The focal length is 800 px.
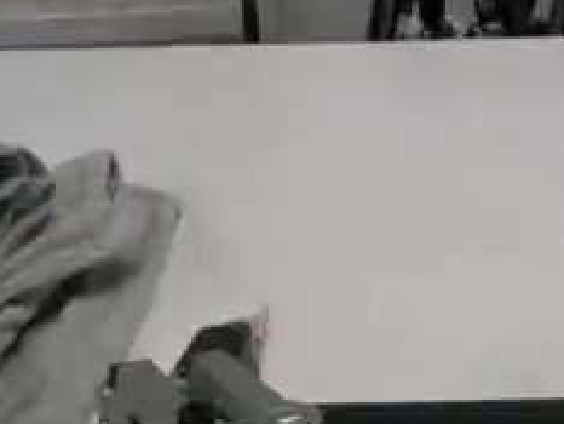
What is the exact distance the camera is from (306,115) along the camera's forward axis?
21.97 inches

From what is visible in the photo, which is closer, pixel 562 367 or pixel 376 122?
pixel 562 367

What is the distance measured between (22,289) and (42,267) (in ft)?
0.04

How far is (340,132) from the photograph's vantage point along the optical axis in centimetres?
53.1

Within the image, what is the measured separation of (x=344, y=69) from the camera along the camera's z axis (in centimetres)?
64.3

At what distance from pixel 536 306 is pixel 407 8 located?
0.88 metres

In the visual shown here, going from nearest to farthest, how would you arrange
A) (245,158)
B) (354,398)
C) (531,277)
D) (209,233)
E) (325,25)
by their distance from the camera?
1. (354,398)
2. (531,277)
3. (209,233)
4. (245,158)
5. (325,25)

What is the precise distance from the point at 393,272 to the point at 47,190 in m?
0.17

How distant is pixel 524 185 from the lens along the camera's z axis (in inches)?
17.31

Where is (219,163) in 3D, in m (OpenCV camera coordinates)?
(-0.036, -0.030, 0.500)

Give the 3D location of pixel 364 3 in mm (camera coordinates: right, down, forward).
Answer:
(163, -409, 1555)

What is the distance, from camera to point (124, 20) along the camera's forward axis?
1.08 metres

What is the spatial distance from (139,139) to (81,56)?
21.0cm

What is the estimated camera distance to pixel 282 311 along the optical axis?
35.8 centimetres

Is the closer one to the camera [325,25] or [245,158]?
[245,158]

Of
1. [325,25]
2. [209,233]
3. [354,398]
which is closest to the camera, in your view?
[354,398]

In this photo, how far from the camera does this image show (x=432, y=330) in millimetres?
333

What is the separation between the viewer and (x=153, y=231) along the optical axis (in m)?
0.42

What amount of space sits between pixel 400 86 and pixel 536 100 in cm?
10.4

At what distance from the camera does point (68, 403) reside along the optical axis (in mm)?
316

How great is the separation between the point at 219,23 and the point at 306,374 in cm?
81.0

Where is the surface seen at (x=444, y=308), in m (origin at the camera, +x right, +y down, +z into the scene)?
(0.071, 0.042, 0.345)

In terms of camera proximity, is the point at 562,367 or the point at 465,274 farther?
the point at 465,274
